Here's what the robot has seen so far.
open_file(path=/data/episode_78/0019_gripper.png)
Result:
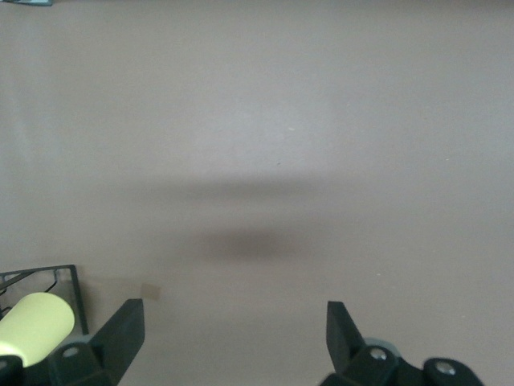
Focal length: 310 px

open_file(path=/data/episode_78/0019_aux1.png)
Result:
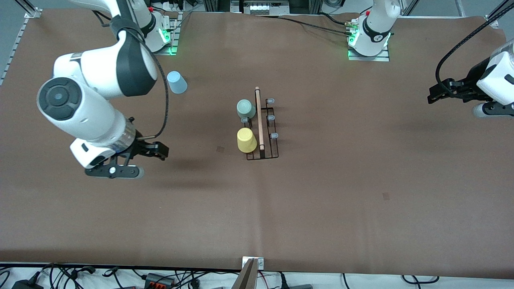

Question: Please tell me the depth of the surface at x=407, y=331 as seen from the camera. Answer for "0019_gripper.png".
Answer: around 48.9 cm

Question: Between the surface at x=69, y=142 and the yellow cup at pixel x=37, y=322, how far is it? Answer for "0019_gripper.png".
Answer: around 24.6 cm

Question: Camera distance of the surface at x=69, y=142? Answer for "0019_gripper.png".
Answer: around 45.3 cm

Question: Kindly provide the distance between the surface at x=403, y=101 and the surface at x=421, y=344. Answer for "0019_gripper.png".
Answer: around 38.1 cm

